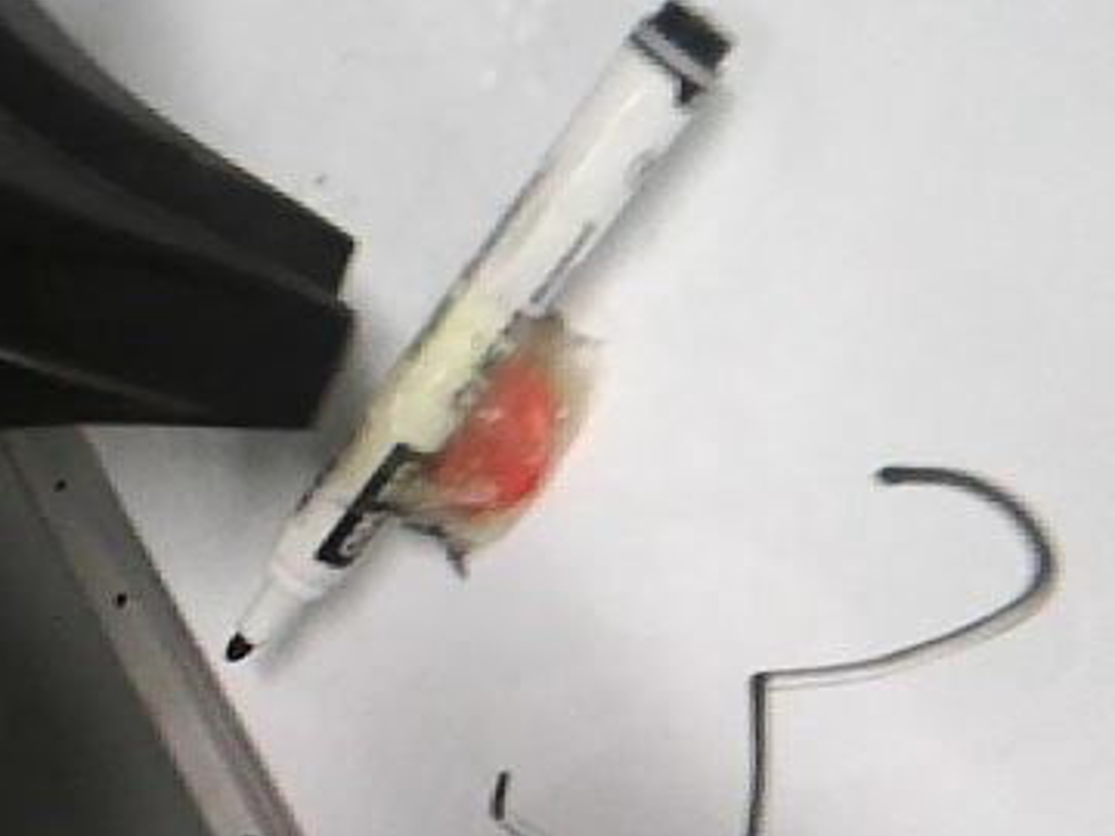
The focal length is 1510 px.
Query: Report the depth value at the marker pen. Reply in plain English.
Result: The depth is 23.8 centimeters.
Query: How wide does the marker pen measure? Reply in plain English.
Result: Best guess: 1.3 centimeters.
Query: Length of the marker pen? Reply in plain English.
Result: That's around 13.8 centimeters.
